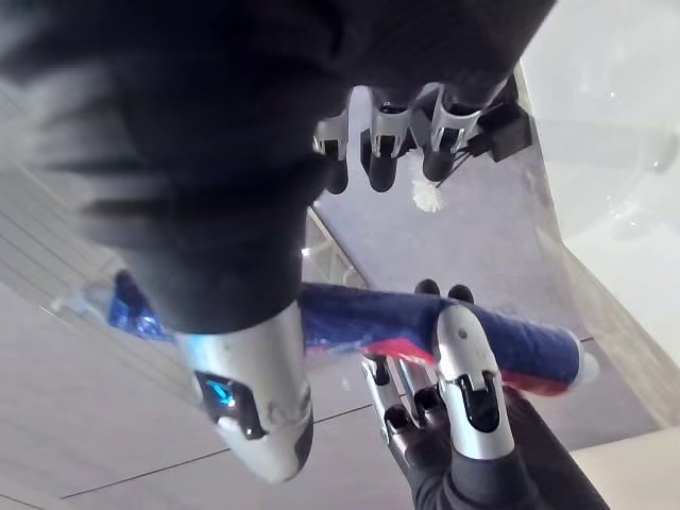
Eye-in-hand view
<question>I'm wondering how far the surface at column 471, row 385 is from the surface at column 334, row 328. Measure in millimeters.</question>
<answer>My estimate is 49mm.</answer>
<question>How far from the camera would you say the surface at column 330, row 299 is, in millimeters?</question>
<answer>About 123mm.</answer>
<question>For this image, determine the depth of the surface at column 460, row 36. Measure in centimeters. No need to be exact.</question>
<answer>7cm.</answer>
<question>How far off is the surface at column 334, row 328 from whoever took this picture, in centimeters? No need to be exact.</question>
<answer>Looks like 12cm.</answer>
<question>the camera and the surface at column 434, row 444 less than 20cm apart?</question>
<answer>yes</answer>
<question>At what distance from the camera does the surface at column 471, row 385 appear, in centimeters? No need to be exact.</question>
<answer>Depth: 10cm.</answer>
